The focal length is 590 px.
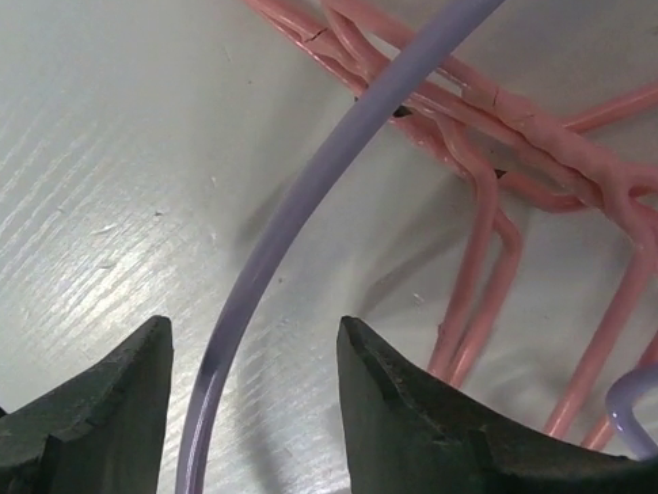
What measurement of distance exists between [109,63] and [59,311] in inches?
3.35

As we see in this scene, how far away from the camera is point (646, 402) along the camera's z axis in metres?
0.146

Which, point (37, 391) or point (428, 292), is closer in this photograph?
point (428, 292)

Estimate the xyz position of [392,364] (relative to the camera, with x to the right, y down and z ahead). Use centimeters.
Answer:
(1.1, 2.2, 10.9)

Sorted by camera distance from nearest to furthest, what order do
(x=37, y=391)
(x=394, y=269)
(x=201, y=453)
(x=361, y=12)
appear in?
1. (x=361, y=12)
2. (x=394, y=269)
3. (x=201, y=453)
4. (x=37, y=391)

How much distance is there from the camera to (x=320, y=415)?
0.174m

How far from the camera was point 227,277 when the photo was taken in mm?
158

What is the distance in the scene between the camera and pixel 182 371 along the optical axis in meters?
0.179

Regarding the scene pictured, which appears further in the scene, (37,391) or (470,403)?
(37,391)

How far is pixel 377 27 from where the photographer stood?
0.119 meters

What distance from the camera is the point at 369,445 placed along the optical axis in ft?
0.352

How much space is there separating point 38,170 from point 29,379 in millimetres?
87

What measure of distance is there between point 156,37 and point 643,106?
0.101 meters

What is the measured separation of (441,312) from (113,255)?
3.62 inches

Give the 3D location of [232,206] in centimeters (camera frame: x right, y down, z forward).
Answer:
(-2.5, -1.0, 14.7)

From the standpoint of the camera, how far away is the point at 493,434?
0.255 feet

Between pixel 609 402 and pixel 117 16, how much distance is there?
0.483 feet

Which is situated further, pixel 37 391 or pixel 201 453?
pixel 37 391

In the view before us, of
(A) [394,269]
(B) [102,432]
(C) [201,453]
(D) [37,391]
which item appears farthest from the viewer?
(D) [37,391]

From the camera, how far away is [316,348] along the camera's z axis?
0.532ft

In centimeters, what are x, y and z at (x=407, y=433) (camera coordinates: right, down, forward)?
(1.1, 2.6, 8.1)

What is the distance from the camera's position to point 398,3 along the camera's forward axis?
0.383 feet

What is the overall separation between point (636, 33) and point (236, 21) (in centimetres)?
7.6
